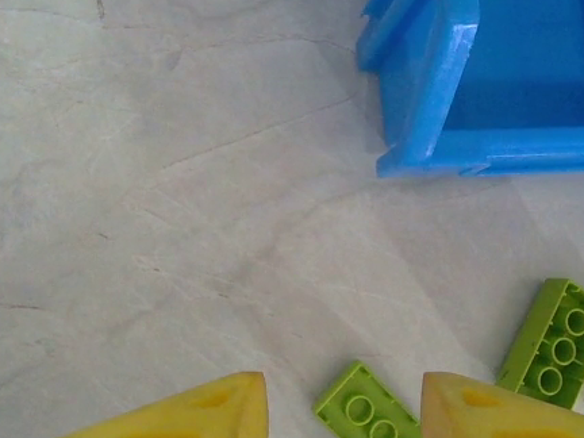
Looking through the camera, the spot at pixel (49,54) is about 249 millimetres away.
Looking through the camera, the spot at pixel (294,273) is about 255 millimetres away.
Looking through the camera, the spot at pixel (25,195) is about 243 millimetres away.
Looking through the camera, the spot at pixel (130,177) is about 249 millimetres away.
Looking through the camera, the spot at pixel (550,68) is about 283 millimetres away.
